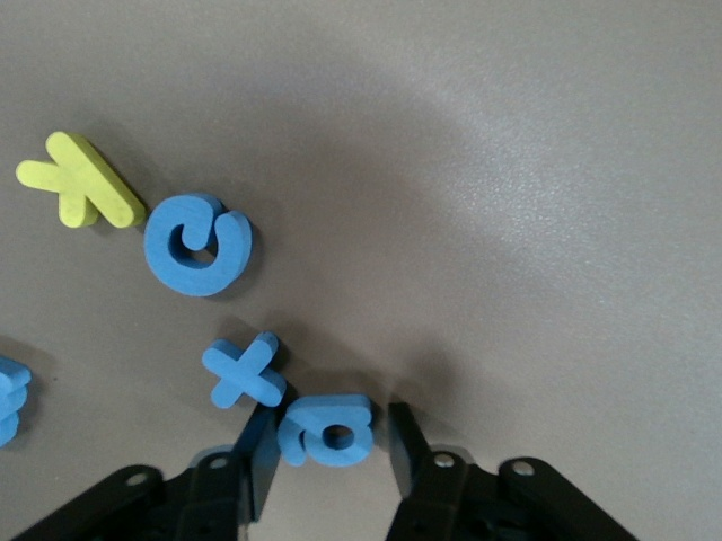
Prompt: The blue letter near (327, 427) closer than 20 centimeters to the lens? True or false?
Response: true

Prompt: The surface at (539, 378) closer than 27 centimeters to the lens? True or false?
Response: true

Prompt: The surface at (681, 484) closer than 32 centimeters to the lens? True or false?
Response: true

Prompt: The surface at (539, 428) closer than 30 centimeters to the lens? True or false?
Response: true

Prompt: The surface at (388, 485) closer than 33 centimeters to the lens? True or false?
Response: true

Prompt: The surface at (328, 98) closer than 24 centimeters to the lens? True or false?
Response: true

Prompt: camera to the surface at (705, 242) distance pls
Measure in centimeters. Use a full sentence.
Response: From where the picture was taken, the surface at (705, 242) is about 13.3 centimeters away.

